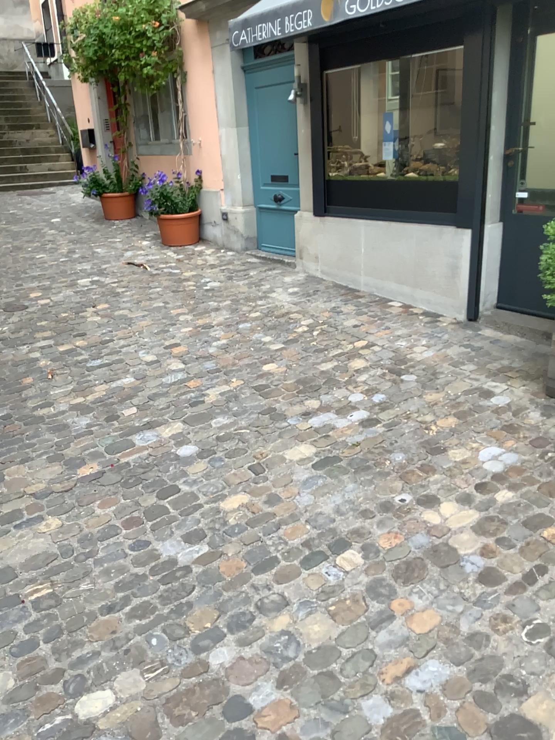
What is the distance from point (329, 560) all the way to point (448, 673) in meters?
0.57

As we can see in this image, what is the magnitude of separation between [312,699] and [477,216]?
3.37m

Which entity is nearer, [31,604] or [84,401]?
[31,604]

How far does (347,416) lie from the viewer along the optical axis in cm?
320

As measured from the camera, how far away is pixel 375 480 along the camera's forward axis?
8.78ft

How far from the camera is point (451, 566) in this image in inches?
85.1

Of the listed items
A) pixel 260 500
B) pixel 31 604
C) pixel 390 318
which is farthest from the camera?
pixel 390 318

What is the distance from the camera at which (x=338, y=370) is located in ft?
12.3

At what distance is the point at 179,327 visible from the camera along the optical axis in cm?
456

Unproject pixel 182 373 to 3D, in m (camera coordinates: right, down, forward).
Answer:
(-0.58, 0.07, 3.81)

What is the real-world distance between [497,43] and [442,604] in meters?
3.44

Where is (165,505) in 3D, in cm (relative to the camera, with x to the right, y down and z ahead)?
(-47, 60, 258)

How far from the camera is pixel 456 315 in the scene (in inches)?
174

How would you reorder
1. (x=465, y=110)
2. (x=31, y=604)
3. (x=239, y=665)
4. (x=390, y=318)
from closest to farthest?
(x=239, y=665) < (x=31, y=604) < (x=465, y=110) < (x=390, y=318)

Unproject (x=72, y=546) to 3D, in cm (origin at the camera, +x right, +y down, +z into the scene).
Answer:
(-78, 71, 236)

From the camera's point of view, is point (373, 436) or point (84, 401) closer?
point (373, 436)

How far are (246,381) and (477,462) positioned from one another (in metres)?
1.44

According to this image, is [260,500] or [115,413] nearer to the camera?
[260,500]

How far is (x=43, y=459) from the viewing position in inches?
116

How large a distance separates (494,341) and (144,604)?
9.55ft

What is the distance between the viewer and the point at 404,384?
3.50m

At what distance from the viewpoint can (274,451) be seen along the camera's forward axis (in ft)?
9.62

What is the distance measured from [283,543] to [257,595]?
0.28 metres
